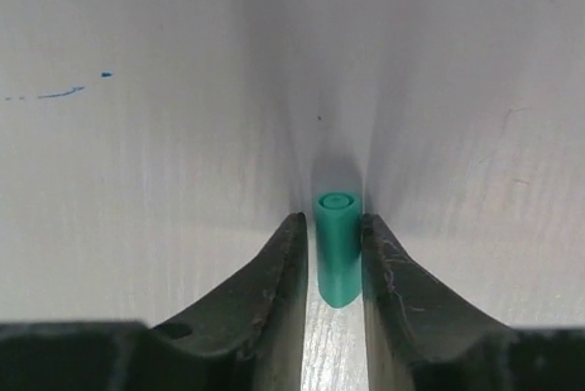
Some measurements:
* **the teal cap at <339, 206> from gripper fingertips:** 1.6cm
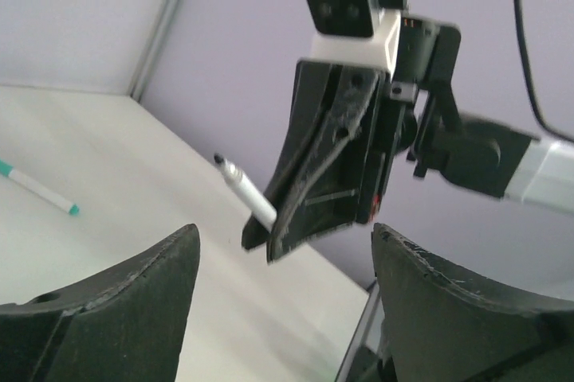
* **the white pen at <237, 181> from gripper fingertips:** 3.1cm
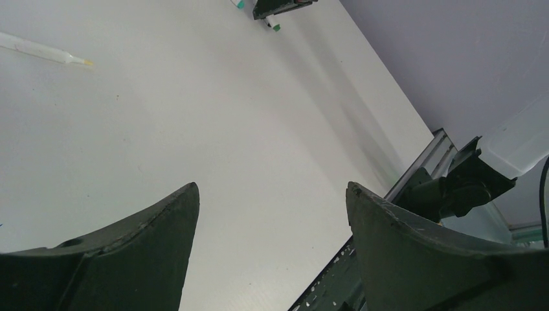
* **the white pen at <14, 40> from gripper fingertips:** 27.4cm
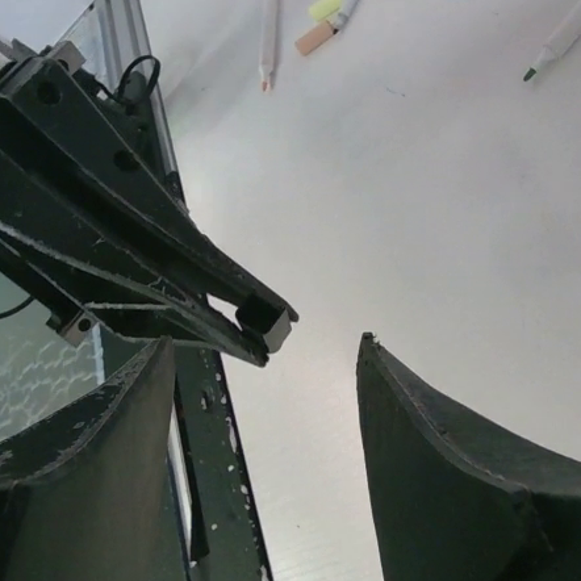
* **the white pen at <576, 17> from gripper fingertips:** 29.0cm
